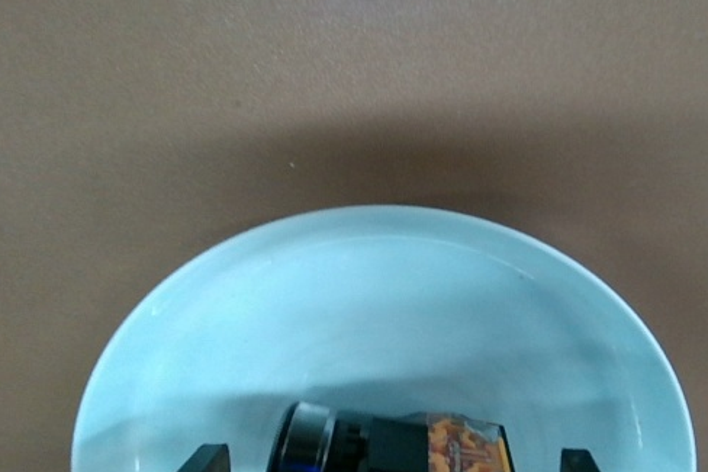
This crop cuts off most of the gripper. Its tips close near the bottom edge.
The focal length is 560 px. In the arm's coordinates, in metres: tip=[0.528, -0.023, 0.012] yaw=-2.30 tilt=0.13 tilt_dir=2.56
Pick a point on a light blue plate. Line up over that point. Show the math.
Light blue plate: at (377, 310)
Where the gripper would land: (400, 462)
Error right in the image: about -0.006 m
Error up in the image: about 0.043 m
Image right, in the arm's axes = (cos(yaw), sin(yaw)) = (cos(-2.30), sin(-2.30)) = (-0.666, -0.746)
Image up, in the arm's axes = (-sin(yaw), cos(yaw)) = (0.746, -0.666)
Move = error right * image right + error up * image up = -0.006 * (-0.666, -0.746) + 0.043 * (0.746, -0.666) = (0.036, -0.024) m
Goal = tip + move = (0.528, -0.023) + (0.036, -0.024) = (0.564, -0.047) m
Length of the move = sqrt(0.036^2 + (-0.024)^2) = 0.043 m
Lined up before the move (within 0.02 m)? 0.043 >= 0.02, so no
